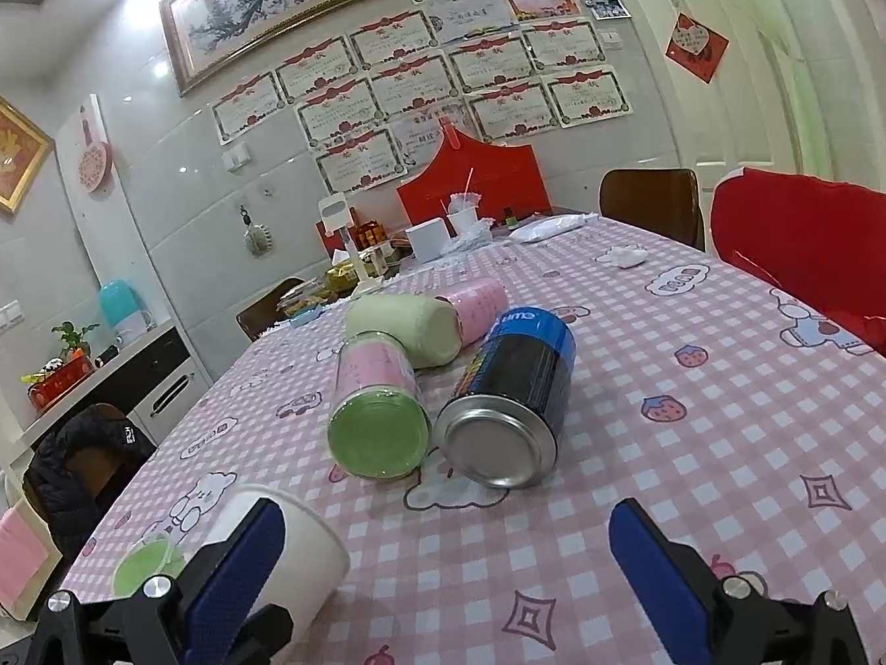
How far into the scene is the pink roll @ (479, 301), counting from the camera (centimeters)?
approx. 39.3 cm
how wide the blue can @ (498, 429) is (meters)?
approx. 0.058 m
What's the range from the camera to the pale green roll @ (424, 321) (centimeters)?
approx. 35.5 cm
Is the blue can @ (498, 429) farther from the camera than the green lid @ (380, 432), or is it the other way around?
the green lid
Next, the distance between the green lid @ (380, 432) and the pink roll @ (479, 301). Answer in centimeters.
approx. 19.6 cm
